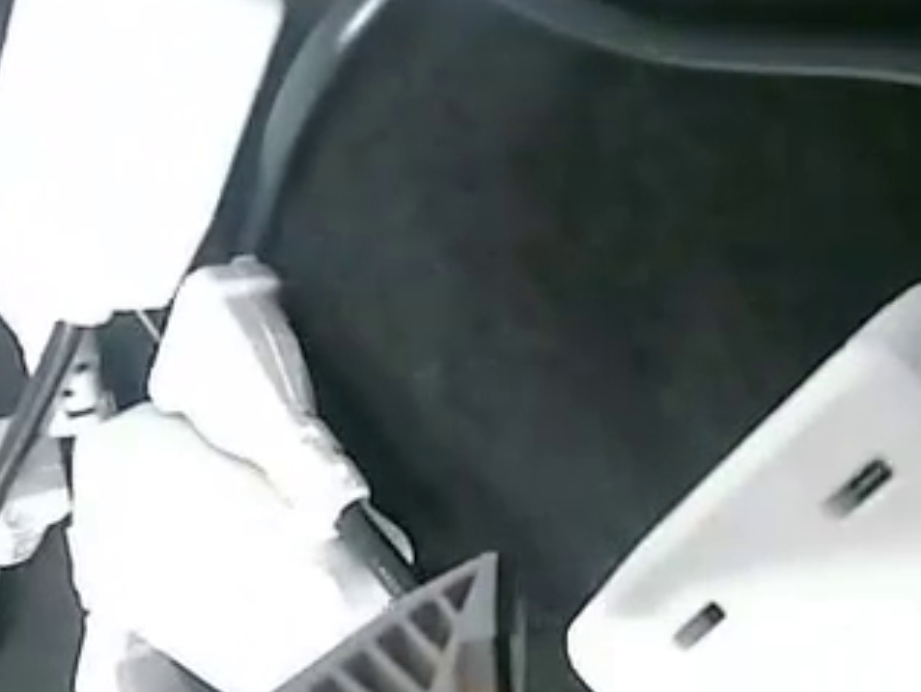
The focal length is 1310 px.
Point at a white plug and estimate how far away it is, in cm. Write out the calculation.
Location: (230, 363)
Opposite edges: (187, 278), (281, 493)
Apparent size = √((281 − 187)² + (493 − 278)²) = 235 px
Real size ≈ 3.2 cm
Distance = focal length × real size ÷ apparent size = 1310 × 3.2 ÷ 235 = 17.8 cm
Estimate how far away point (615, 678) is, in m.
0.13
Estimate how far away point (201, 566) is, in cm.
17.9
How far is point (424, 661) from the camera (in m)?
0.11
